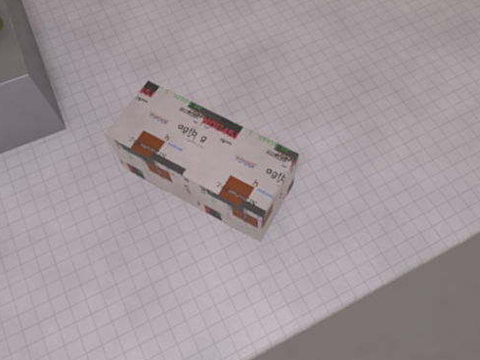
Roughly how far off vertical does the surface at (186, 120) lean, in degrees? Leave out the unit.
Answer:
90
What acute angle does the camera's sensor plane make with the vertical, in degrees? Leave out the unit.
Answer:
66
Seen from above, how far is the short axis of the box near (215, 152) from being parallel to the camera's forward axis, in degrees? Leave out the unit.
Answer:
30
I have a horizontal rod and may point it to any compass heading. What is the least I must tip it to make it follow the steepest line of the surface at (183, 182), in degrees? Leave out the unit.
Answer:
90
